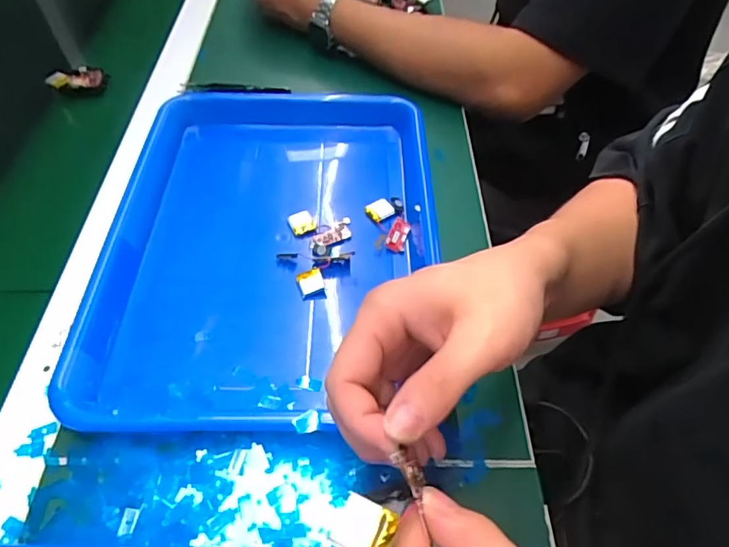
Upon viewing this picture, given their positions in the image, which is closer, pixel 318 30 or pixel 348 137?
pixel 348 137

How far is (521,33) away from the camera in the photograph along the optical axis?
18.41 inches

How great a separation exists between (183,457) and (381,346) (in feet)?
0.544

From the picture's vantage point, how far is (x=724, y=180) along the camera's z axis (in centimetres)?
28.5

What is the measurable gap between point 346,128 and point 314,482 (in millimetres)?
334

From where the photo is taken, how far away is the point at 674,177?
12.52 inches

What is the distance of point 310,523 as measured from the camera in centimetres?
28.6

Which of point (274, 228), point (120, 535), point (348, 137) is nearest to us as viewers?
point (120, 535)

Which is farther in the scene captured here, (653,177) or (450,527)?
(653,177)

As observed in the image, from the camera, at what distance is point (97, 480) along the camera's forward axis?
30.0 centimetres

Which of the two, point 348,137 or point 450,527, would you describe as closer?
point 450,527

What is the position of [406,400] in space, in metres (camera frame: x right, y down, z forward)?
(0.017, 0.053, 0.209)

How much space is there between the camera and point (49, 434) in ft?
1.026

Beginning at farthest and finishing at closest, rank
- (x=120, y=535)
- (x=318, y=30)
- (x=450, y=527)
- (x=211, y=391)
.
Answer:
1. (x=318, y=30)
2. (x=211, y=391)
3. (x=120, y=535)
4. (x=450, y=527)

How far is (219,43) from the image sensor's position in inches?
25.23

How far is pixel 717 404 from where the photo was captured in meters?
0.249

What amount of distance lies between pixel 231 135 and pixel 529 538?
0.422 m

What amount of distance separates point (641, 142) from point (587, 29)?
157mm

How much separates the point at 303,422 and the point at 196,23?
1.020 m

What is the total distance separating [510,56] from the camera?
0.474 metres

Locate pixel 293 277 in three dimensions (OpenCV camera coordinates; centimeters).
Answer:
(-5.5, 0.3, 39.1)

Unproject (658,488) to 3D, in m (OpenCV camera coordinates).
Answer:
(0.170, 0.125, 0.289)

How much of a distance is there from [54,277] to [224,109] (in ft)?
3.165
